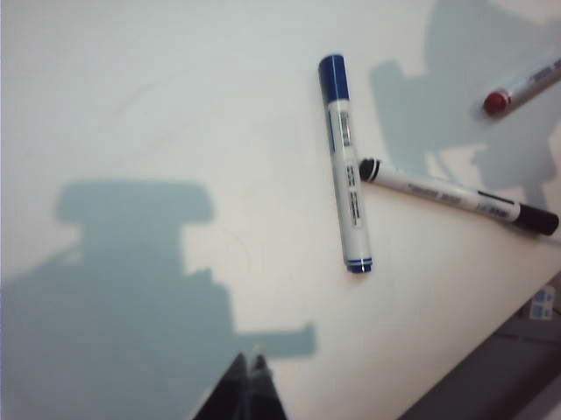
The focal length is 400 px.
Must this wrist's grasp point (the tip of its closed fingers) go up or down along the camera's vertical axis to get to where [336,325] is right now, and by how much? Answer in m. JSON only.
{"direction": "down", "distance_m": 0.036}

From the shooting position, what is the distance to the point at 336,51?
0.910 ft

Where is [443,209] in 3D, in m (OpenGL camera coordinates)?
(0.109, 0.001, -0.279)

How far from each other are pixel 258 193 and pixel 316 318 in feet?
0.291

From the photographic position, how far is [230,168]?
256mm

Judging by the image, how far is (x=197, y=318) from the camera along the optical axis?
0.798 feet

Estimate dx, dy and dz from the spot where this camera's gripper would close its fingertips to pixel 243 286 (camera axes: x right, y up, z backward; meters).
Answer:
(-0.019, -0.010, -0.155)

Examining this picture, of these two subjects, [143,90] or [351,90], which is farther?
[351,90]

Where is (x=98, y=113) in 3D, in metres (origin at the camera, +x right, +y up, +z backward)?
(-0.116, 0.060, -0.246)

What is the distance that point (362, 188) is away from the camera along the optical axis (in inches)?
10.63

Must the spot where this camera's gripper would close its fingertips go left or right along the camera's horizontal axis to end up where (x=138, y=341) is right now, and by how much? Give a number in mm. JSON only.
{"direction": "left", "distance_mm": 79}

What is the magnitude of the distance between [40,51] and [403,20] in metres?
0.242

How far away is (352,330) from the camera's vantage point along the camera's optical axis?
25.9 cm

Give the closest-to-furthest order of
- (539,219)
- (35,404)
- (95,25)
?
(35,404), (95,25), (539,219)

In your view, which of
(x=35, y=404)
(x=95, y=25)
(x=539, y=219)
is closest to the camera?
(x=35, y=404)

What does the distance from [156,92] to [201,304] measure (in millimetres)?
137

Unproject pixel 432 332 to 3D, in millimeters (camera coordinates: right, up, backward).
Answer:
(97, -81, -268)

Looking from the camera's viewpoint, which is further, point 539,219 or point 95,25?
point 539,219

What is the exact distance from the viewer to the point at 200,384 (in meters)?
0.240

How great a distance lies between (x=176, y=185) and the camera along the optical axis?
0.818 ft

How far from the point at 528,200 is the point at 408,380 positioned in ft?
0.509

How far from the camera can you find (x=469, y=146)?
287 mm

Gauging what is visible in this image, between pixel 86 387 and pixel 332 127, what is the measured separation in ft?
0.708

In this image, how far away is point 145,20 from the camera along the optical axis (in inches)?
10.11

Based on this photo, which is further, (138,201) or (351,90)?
(351,90)

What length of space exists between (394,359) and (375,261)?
6.5cm

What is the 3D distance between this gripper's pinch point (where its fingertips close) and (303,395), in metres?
0.174
